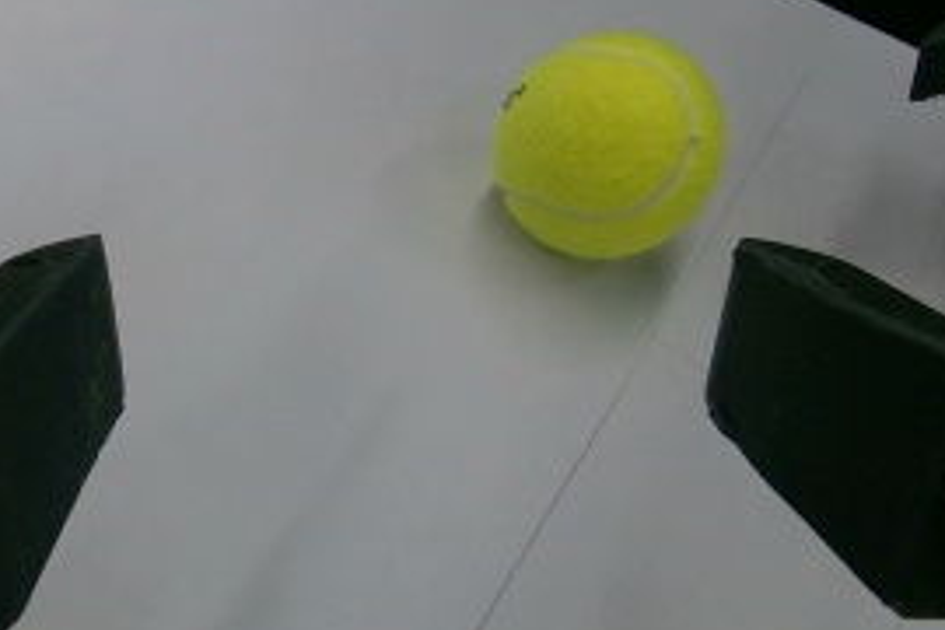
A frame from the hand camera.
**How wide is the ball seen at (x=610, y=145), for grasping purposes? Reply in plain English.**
For the ball seen at (x=610, y=145), the width is 6.3 centimetres.

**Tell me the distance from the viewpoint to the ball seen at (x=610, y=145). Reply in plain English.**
The distance between the lens and the ball seen at (x=610, y=145) is 20.2 centimetres.

